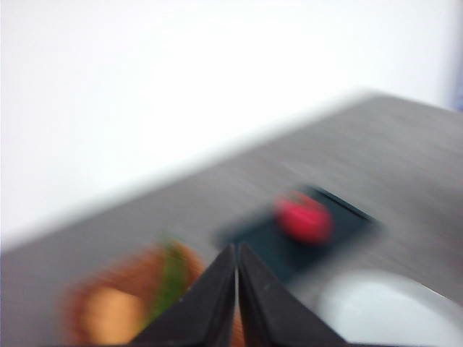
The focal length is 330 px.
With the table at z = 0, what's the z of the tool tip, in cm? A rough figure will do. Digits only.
34
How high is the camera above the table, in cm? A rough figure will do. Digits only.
43
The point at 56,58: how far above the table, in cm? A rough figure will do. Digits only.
31
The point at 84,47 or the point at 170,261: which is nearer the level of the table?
point at 170,261
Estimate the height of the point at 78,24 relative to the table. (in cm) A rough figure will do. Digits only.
36
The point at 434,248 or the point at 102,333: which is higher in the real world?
point at 102,333
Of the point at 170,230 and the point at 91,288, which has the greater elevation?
point at 91,288
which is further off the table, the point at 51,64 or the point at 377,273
point at 51,64
